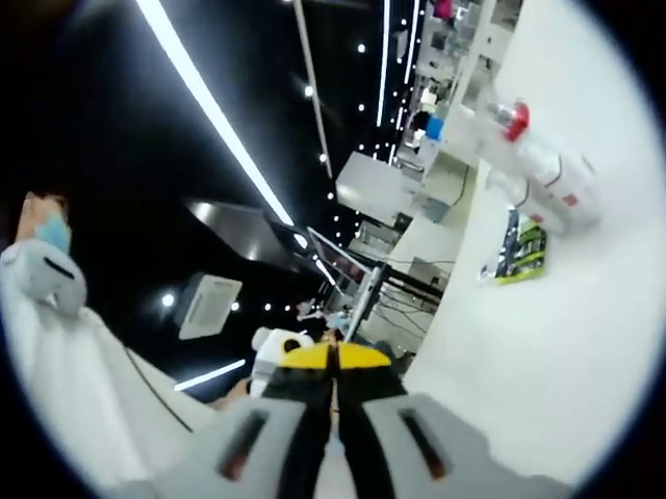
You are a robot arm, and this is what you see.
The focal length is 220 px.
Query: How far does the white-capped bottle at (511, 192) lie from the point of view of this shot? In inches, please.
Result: 6.2 in
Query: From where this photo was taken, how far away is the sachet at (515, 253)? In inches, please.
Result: 9.5 in
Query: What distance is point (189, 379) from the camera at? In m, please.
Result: 2.732 m
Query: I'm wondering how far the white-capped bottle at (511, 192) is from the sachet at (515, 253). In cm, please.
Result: 13.9 cm
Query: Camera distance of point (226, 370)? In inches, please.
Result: 145.6 in
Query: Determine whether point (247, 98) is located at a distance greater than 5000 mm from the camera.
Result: no
